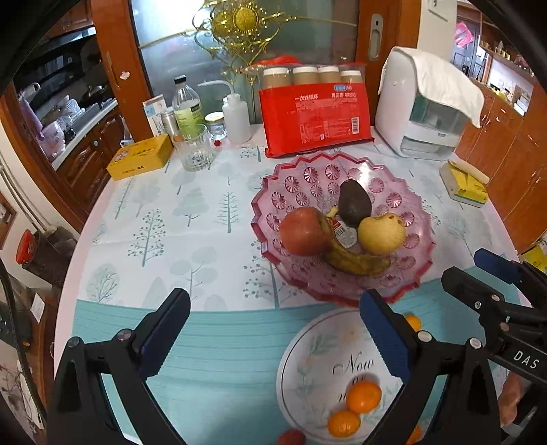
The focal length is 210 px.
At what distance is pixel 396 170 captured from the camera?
0.43m

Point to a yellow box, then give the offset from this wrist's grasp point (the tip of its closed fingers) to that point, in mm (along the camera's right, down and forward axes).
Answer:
[140,157], offset (-335, -223, 305)

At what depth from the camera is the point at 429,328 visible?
232 mm

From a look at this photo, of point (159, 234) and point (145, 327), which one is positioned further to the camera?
point (159, 234)

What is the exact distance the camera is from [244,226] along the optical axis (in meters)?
0.35

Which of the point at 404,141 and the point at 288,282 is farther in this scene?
the point at 404,141

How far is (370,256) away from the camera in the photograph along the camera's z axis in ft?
0.85

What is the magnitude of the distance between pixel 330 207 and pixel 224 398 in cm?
34.4

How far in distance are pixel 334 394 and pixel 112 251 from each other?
455 millimetres

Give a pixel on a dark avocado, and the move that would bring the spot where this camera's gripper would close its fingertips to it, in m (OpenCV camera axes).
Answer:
(354,202), offset (0.129, -0.081, 0.179)

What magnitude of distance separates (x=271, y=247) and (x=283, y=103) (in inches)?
11.83

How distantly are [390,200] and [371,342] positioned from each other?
23.6 cm

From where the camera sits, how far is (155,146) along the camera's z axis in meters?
0.45

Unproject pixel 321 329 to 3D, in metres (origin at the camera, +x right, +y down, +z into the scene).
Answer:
(0.065, 0.130, 0.254)

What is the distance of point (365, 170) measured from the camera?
1.139 ft

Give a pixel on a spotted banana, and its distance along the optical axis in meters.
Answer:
[356, 260], 0.259 meters

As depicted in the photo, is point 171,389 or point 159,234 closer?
point 171,389

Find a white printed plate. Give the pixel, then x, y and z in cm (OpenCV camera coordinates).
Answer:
(308,359), at (4.6, 16.4, 23.2)

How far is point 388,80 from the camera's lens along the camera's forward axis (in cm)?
36.7

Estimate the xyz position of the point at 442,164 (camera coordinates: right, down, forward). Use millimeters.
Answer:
(516, -206, 456)

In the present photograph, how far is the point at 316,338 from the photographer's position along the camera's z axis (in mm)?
248

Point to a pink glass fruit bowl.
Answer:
(301, 178)

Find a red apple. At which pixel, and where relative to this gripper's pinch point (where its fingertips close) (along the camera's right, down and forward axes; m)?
(303,231), offset (0.038, -0.036, 0.123)
